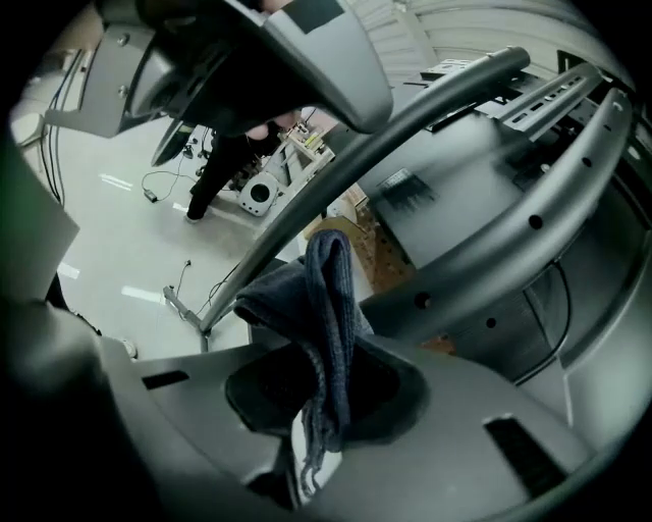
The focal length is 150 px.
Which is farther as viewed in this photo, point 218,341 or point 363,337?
point 218,341

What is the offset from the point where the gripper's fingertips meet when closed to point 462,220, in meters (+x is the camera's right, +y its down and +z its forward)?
(0.164, -0.096, 0.041)

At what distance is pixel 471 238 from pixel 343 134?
47.5 centimetres

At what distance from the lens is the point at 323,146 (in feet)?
6.870

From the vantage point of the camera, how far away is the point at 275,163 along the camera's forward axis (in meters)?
2.964

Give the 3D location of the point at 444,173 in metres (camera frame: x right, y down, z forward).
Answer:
(0.166, -0.121, 0.176)

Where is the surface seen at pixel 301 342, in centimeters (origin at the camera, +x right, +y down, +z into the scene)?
(-1.4, 4.1, 6.8)

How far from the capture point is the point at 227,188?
4.603 ft

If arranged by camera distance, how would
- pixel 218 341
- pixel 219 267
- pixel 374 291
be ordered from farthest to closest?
pixel 374 291
pixel 219 267
pixel 218 341

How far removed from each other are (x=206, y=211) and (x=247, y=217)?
0.399 metres

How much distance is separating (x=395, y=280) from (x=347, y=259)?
111.9cm

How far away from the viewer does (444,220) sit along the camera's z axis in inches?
6.34

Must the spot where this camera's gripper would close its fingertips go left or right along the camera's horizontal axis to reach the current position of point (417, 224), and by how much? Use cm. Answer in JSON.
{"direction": "right", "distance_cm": 12.1}

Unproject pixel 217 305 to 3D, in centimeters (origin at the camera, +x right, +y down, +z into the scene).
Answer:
(-36.4, 15.7, 42.2)

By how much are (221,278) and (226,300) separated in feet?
2.198

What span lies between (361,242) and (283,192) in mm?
1668

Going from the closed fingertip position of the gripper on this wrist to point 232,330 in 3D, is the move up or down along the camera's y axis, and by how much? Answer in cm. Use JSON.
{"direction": "down", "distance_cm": 34.0}

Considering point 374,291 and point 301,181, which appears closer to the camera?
point 374,291

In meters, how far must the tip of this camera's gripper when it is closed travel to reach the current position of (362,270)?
1.147

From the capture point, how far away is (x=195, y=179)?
1.100 meters

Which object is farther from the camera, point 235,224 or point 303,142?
point 303,142

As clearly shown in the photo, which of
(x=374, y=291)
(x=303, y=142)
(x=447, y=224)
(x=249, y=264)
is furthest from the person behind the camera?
(x=303, y=142)

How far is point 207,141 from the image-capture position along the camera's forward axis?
4.681 ft

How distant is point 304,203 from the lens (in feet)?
0.760

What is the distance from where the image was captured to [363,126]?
71 millimetres

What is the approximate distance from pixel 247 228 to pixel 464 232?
1.527m

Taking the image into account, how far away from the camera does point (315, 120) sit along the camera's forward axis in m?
2.993
